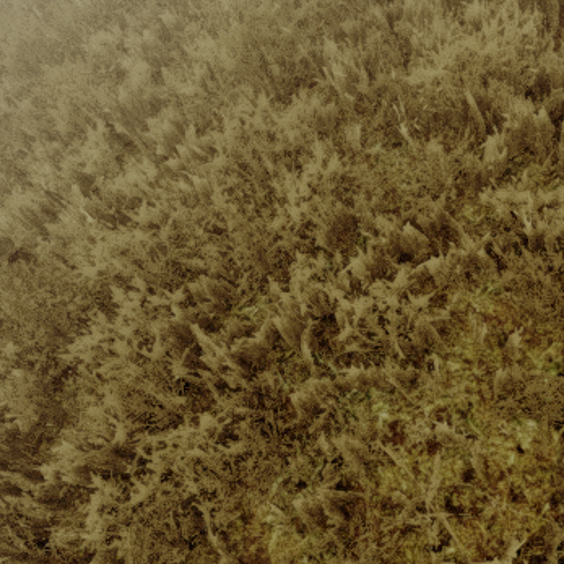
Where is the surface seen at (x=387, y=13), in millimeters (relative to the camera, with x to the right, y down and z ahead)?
(911, -2207, 4451)

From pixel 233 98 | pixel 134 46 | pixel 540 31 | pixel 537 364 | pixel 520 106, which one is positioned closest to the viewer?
pixel 537 364

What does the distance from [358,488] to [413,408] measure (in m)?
0.54

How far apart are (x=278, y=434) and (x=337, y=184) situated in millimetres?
1691

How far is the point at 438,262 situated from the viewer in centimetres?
301

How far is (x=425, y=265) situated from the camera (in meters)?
3.22

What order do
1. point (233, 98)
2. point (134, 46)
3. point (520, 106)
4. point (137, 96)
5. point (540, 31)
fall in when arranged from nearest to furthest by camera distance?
point (520, 106)
point (540, 31)
point (233, 98)
point (137, 96)
point (134, 46)

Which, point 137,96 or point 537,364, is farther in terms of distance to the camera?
point 137,96

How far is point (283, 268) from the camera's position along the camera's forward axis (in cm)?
371

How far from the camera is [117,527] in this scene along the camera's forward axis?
10.0 feet

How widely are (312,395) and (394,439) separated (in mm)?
523

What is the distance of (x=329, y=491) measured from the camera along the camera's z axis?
2.53 metres

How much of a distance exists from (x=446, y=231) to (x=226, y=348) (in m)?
1.59

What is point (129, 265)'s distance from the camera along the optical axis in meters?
3.70

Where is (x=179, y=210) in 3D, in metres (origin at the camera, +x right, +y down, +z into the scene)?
(-0.69, -0.49, 3.87)

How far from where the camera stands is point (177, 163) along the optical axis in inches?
176

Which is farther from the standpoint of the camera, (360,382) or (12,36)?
(12,36)

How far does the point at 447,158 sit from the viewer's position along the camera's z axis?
323 centimetres

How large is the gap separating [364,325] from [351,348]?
0.77 ft

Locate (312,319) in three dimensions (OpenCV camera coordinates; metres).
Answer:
(0.22, 0.26, 3.39)

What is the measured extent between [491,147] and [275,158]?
162 cm

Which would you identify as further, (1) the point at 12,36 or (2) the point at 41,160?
(1) the point at 12,36

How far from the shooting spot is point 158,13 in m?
5.82
